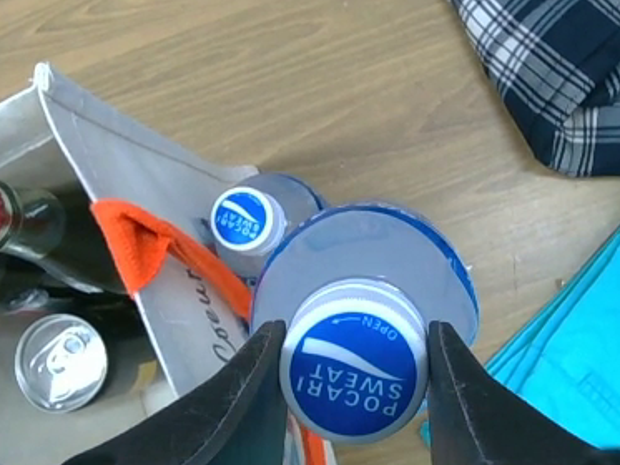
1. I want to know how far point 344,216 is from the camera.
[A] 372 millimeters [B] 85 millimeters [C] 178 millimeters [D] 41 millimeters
[C] 178 millimeters
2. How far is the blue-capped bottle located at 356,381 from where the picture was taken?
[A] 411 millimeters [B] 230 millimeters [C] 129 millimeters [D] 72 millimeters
[C] 129 millimeters
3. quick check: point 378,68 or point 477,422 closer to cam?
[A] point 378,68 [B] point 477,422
[B] point 477,422
